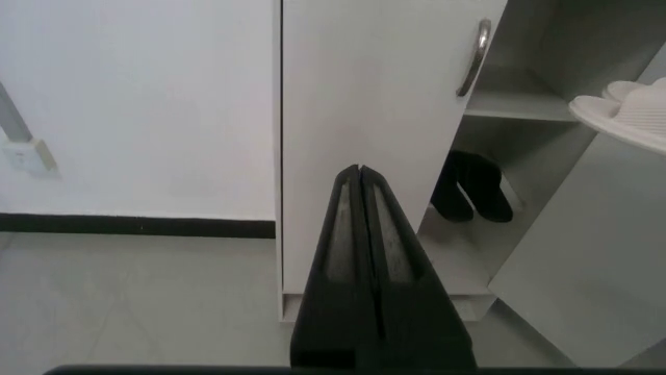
Q: From where the camera is, is the spot at [340, 50] the more distant one compared to the spot at [510, 264]? True or false?
A: false
Q: From where the camera is, is the spot at [350, 20] the more distant one compared to the spot at [482, 302]? True or false?
A: false
Q: From where the camera is, is the spot at [376, 30] the more distant one compared to the spot at [238, 284]? True or false?
A: false
Q: From the camera, how far is the spot at [232, 326]?
A: 71.3 cm
Q: How far are the spot at [510, 264] and the spot at [350, 20] from each other?
A: 53.5 cm
Q: How far is the spot at [376, 30] from the spot at [340, 50]?
A: 3.8 cm
